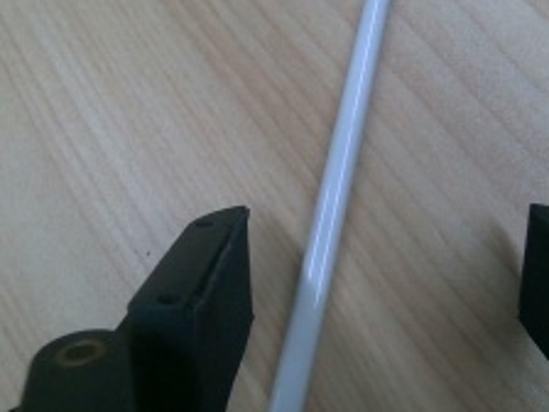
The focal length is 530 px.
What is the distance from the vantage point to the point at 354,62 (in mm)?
114

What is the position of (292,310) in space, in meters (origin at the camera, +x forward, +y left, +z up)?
(0.107, -0.004, -0.021)

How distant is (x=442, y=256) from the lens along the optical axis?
0.11 meters

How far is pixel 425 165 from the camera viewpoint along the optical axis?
10.9 cm

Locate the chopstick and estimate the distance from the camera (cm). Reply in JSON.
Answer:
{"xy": [344, 172], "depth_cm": 11.0}

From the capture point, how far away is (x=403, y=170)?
10.9 centimetres

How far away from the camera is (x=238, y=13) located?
120 mm

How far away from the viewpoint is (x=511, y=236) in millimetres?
104

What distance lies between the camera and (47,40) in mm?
124

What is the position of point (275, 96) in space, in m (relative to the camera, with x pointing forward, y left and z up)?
(0.116, -0.001, 0.023)

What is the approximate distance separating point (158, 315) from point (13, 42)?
8.9 centimetres

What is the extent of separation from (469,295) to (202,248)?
5.7 cm

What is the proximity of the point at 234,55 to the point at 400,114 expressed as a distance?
39 millimetres

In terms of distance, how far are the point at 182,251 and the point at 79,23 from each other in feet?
0.24

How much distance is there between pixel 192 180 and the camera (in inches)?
4.52
